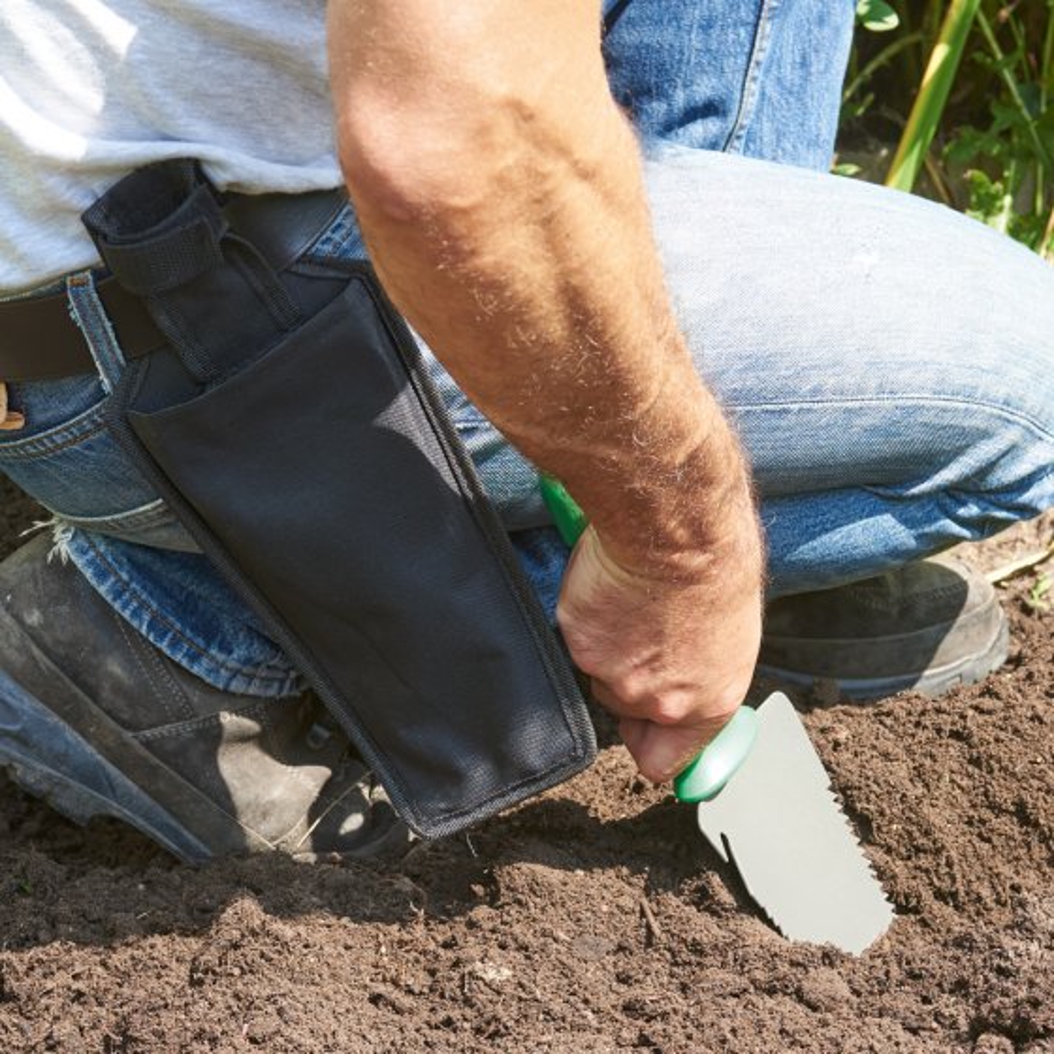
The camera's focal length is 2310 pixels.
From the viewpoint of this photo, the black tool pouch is 95 cm away.
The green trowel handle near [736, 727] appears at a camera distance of 100 cm.
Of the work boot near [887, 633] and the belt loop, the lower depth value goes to the belt loop.
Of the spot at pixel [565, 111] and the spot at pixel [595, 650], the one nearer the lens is the spot at pixel [565, 111].
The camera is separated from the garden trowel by 103 cm.
